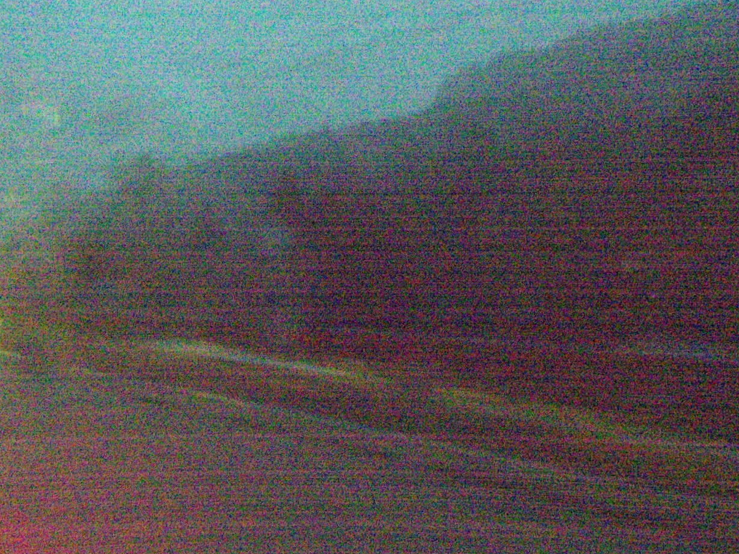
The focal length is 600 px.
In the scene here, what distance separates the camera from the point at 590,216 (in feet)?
62.0

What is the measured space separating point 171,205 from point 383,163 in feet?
163

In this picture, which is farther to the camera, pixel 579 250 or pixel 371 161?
pixel 371 161

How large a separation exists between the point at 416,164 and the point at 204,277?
12069 mm

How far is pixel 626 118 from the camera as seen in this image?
65.0 feet

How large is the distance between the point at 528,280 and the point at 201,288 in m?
16.5

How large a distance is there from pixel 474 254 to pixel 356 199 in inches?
202

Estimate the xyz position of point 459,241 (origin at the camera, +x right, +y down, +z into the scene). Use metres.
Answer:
(3.43, -1.33, 23.64)

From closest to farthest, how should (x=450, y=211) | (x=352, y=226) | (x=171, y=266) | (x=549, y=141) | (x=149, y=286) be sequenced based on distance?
1. (x=549, y=141)
2. (x=450, y=211)
3. (x=352, y=226)
4. (x=171, y=266)
5. (x=149, y=286)

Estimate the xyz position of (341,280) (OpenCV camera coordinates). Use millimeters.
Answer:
(-1196, 143, 25127)

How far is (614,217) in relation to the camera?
17.5 metres

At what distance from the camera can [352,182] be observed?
24130mm

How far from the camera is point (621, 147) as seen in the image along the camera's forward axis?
2061cm

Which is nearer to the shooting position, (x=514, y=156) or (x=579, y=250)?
(x=579, y=250)

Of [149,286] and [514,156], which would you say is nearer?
[514,156]

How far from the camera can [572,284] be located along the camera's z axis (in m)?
18.2

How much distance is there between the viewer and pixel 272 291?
84.3ft

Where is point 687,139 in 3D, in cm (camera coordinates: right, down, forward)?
(1024, -437, 2035)

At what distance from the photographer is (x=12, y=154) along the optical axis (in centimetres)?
314

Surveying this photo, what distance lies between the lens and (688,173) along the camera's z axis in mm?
19505

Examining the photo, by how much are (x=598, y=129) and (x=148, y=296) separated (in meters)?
25.5

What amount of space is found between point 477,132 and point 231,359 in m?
12.2

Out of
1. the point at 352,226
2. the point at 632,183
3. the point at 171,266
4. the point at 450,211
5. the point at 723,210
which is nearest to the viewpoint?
the point at 723,210
